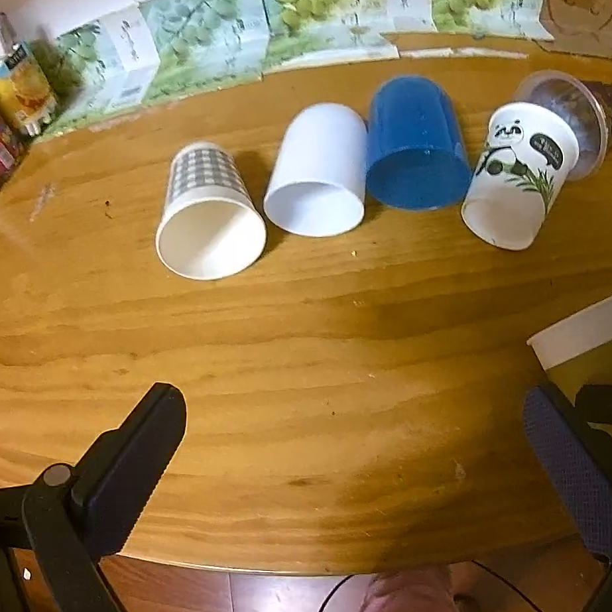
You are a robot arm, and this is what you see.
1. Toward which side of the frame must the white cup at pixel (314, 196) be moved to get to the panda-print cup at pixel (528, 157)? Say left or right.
right
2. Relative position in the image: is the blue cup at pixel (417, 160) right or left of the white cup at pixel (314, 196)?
right
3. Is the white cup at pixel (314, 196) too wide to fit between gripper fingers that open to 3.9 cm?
yes
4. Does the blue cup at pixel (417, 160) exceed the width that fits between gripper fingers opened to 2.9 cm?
yes
